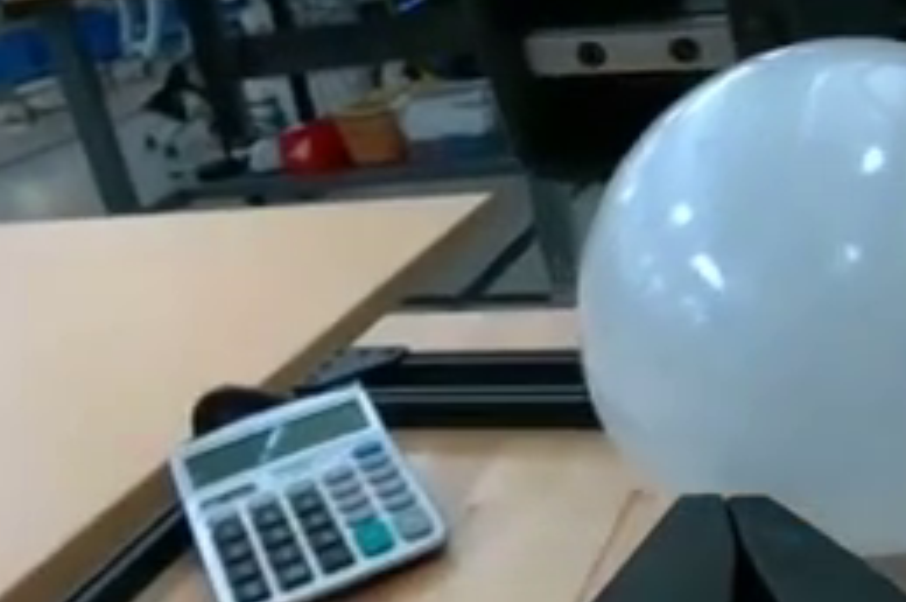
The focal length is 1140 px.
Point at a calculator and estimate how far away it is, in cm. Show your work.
Position in the image: (309, 509)
Endpoints: (196, 543), (404, 460)
Apparent span = sqrt((404 - 196)^2 + (543 - 460)^2) = 224 px
Physical span: about 11.9 cm
Depth = focal length * physical span / apparent span = 1140 * 11.9 / 224 = 60.6 cm
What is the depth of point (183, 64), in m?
3.447
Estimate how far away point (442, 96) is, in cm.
306.0
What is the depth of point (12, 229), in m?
1.425
